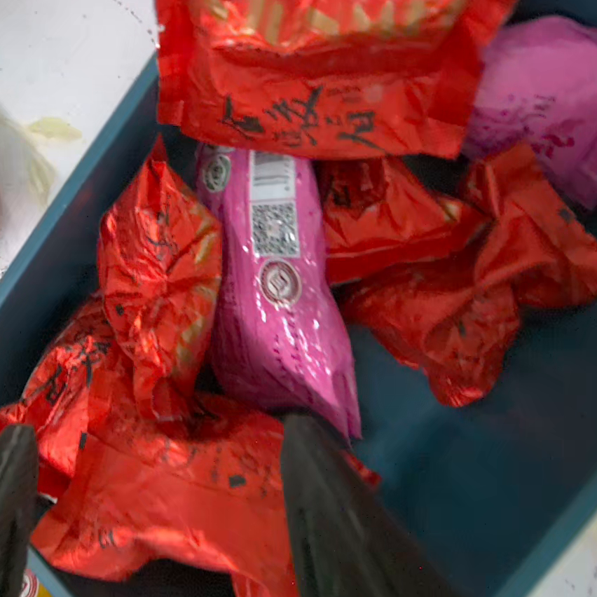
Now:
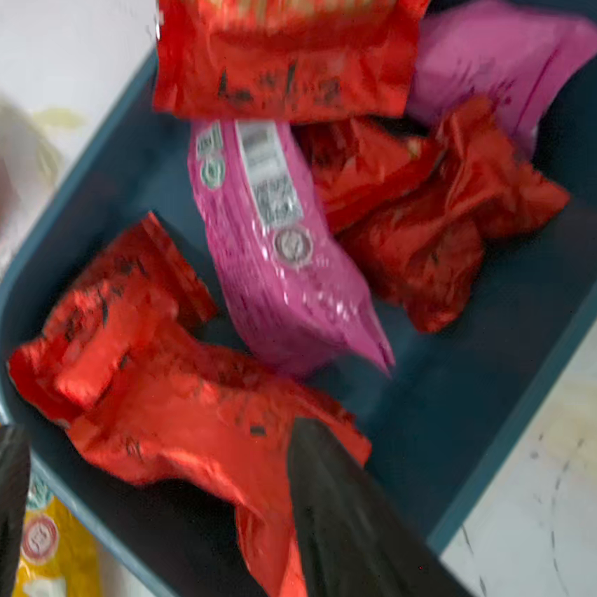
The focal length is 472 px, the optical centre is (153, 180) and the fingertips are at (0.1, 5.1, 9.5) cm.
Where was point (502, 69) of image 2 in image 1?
[565, 105]
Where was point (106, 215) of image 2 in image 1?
[98, 244]
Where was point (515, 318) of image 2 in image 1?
[557, 400]
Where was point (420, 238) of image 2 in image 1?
[443, 309]
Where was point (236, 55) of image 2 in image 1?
[243, 77]
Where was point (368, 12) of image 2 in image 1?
[414, 35]
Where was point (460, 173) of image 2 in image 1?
[493, 235]
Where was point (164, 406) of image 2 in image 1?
[133, 480]
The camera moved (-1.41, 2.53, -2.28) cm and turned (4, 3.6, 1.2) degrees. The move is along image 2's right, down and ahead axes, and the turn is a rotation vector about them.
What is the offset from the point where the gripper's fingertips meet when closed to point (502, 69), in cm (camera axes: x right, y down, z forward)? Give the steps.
In image 1: (565, 105)
Lens distortion: small
Without the rotation = (565, 105) rotated by (-4, -3.6, -1.2) degrees = (511, 134)
Shift in y = 134 - 69 = 65 px
Pixels from centre = 134 - 180 = -46 px
Depth = (focal length × move down - pixels from centre × move ahead) / shift = (472 × 2.53 - (-46) × (-2.28)) / 65 = (1194.16 - 104.88) / 65 = 1089.28 / 65 = 16.8 cm
Right of the camera ≈ 12.4 cm
Down from the camera ≈ -3.7 cm
From the fingertips = (right, down, depth) - fingertips = (12.4, -3.7, 16.8) - (0.1, 5.1, 9.5) = (12.3, -8.8, 7.3) cm
If I closed now, would that point be between the fingertips? no
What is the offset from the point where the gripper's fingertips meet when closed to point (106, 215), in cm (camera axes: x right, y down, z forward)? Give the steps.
In image 1: (98, 244)
Lens distortion: small
Without the rotation = (98, 244) rotated by (-4, -3.6, -1.2) degrees = (69, 280)
Shift in y = 280 - 215 = 65 px
Pixels from centre = 280 - 180 = 100 px
Depth = (focal length × move down - pixels from centre × move ahead) / shift = (472 × 2.53 - 100 × (-2.28)) / 65 = (1194.16 - (-228)) / 65 = 1422.16 / 65 = 21.9 cm
Right of the camera = (x - centre x) × depth / focal length = (106 - 153) × 21.9 / 472 = -2.2 cm
Down from the camera = (y - centre y) × depth / focal length = (215 - 180) × 21.9 / 472 = 1.6 cm
From the fingertips = (right, down, depth) - fingertips = (-2.2, 1.6, 21.9) - (0.1, 5.1, 9.5) = (-2.3, -3.5, 12.4) cm
If I closed now, would that point be between the fingertips? no
